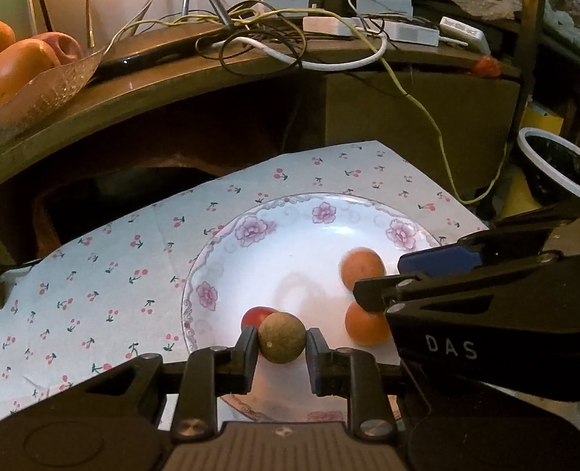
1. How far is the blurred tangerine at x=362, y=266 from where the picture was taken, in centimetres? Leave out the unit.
19.8
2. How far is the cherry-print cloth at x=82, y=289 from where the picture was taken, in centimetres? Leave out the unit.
23.0
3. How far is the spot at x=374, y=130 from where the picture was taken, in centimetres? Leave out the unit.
37.0
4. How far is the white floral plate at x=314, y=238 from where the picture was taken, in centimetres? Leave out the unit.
24.3
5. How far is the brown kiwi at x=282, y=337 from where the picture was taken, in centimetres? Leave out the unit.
13.4
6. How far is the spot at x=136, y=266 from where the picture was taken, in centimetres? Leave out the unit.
24.6
